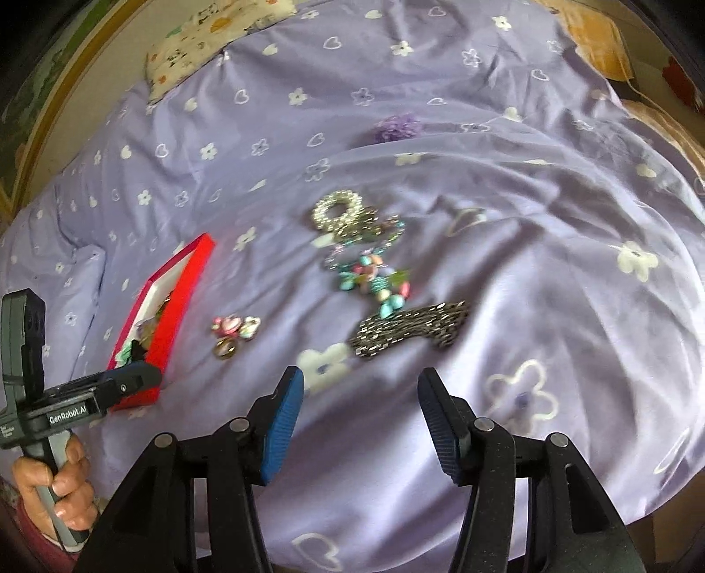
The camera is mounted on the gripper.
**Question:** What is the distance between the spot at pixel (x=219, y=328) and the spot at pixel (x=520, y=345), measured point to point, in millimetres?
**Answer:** Around 246 millimetres.

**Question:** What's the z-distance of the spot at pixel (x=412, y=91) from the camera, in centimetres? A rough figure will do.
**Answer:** Around 41 centimetres.

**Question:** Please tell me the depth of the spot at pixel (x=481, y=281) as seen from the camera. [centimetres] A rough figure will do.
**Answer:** Around 16 centimetres.

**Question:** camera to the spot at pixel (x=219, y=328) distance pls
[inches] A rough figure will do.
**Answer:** Around 9 inches.

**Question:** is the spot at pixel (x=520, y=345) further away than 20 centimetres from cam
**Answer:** No.

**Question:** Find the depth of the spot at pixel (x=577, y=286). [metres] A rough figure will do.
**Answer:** Around 0.13 metres.

